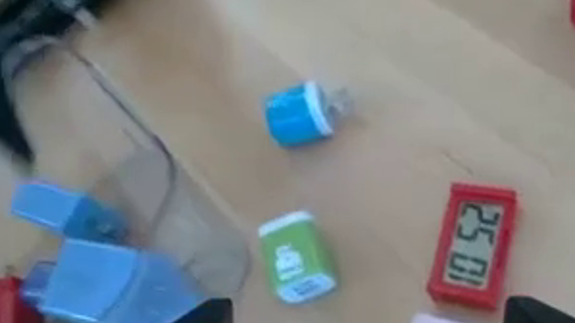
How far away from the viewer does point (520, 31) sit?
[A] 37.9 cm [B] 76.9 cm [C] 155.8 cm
[A]
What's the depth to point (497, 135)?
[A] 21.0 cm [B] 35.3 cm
[B]
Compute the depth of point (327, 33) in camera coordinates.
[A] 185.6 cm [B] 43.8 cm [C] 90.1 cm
[B]
